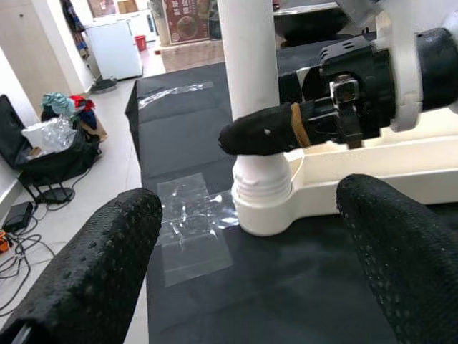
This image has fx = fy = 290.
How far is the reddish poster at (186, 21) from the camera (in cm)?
130.9
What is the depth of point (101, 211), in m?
0.079
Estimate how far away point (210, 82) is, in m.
0.685
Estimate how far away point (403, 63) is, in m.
0.151
